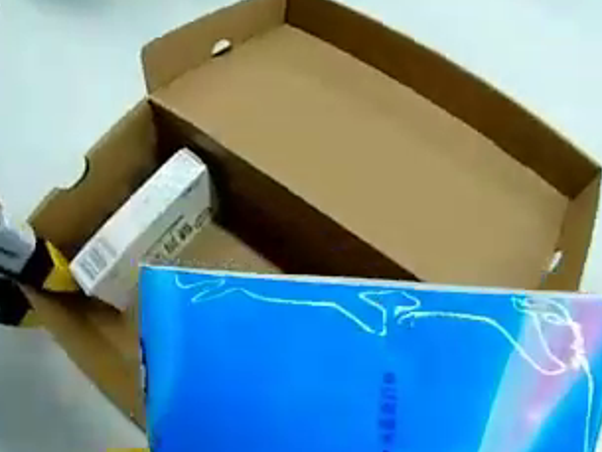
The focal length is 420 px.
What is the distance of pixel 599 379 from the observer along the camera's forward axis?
5.5 centimetres

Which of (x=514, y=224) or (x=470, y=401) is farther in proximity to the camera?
(x=514, y=224)

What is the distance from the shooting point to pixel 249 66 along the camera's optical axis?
0.30 m

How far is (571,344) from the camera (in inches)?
2.22

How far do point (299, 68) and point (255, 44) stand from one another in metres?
0.05

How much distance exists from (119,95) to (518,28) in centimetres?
49.3

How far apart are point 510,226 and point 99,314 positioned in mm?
310

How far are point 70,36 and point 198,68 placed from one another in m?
0.33

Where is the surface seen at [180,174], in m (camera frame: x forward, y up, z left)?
(0.278, 0.036, 0.083)

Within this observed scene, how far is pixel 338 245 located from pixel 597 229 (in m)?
0.27

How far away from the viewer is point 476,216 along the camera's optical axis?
0.25 meters

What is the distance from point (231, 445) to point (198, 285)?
2.7cm

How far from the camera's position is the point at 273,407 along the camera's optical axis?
61 millimetres

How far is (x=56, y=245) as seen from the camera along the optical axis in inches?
10.54

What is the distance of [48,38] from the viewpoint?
1.544ft

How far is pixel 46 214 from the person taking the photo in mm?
248

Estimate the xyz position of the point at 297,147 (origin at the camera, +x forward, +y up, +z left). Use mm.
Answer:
(262, 50, 3)

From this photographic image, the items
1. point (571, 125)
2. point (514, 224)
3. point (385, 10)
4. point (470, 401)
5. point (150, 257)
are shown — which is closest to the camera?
point (470, 401)

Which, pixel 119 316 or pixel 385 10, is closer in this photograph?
pixel 119 316

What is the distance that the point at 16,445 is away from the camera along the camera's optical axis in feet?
0.83

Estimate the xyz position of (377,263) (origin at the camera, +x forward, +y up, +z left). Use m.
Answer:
(0.234, -0.021, -0.044)

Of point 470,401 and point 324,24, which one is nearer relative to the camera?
point 470,401

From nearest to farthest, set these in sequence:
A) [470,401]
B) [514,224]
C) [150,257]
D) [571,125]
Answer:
1. [470,401]
2. [514,224]
3. [150,257]
4. [571,125]
